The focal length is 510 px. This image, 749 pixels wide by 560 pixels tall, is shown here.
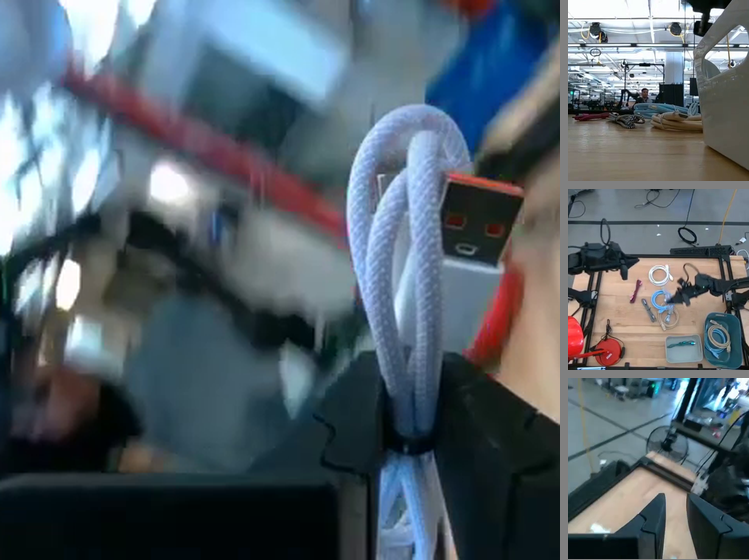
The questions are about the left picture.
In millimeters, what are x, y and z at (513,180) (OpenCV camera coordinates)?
(278, -118, 564)

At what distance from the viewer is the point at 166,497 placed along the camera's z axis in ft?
0.12

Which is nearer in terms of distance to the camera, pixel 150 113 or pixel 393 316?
pixel 393 316

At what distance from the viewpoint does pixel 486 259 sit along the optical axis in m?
0.09

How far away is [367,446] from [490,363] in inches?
18.26

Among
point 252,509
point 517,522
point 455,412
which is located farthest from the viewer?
point 455,412

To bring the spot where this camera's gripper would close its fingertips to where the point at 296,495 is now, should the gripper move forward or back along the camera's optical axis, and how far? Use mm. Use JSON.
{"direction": "back", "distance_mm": 72}

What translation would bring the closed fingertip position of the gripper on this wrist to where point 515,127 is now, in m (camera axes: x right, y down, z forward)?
(0.283, -0.219, 0.518)

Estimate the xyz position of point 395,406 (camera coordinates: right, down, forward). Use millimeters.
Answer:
(20, 22, 85)

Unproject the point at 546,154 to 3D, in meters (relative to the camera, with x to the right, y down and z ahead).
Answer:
(0.298, -0.141, 0.526)

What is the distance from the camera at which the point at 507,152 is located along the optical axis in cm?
54.4

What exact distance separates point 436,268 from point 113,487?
0.181 ft

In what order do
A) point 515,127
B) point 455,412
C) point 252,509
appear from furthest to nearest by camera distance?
point 515,127 → point 455,412 → point 252,509

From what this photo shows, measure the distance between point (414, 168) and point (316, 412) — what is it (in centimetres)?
4.1

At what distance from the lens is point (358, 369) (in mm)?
91

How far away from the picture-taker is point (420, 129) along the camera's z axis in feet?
0.27

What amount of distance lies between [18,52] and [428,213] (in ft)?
1.43

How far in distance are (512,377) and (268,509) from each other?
474 millimetres

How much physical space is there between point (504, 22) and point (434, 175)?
2.40 m

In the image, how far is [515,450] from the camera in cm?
5.9

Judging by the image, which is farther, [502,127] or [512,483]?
[502,127]

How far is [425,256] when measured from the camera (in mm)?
75

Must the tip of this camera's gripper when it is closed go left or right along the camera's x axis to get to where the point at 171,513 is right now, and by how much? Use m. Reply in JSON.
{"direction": "left", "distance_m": 0.034}

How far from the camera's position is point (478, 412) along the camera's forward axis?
0.232 feet

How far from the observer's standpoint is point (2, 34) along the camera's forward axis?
1.304ft

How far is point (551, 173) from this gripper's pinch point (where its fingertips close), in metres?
0.52

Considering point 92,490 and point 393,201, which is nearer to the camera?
point 92,490
